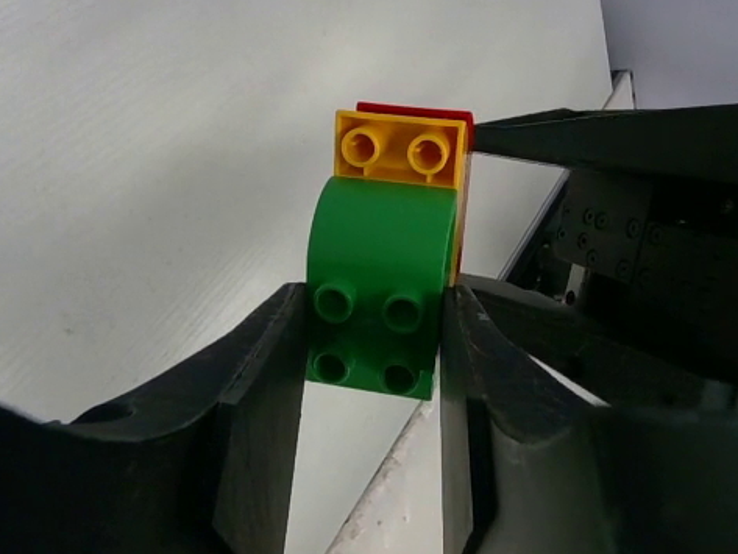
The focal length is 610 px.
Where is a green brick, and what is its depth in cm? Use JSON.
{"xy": [383, 236], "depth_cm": 13.8}
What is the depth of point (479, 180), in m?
0.51
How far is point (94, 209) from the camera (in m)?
0.26
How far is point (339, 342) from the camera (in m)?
0.14
